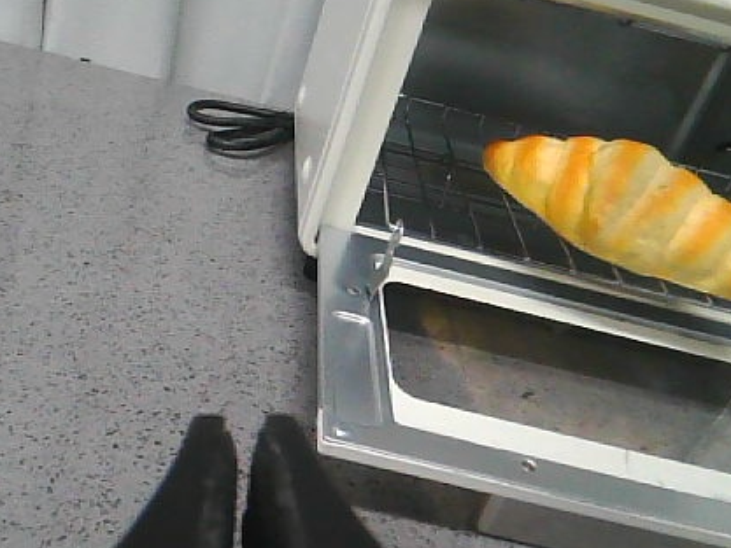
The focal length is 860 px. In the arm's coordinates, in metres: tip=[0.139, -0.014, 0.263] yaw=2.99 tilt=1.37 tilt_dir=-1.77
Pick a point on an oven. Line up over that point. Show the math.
Oven: pixel (361, 58)
Going straight down, the gripper lands: below the picture
Gap right in the picture ≈ 0.070 m
Gap up in the picture ≈ 0.309 m
Picture right, in the arm's axes = (cos(yaw), sin(yaw)) = (cos(2.99), sin(2.99)) = (-0.989, 0.151)
Picture up, in the arm's axes = (-sin(yaw), cos(yaw)) = (-0.151, -0.989)
Move = gap right · picture right + gap up · picture up = 0.070 · (-0.989, 0.151) + 0.309 · (-0.151, -0.989) = (-0.116, -0.295) m
Target = tip + move = (0.139, -0.014) + (-0.116, -0.295) = (0.023, -0.309) m
Length of the move = √((-0.116)² + (-0.295)²) = 0.317 m
Already lined up (within 0.02 m)? 0.317 ≥ 0.02, so no
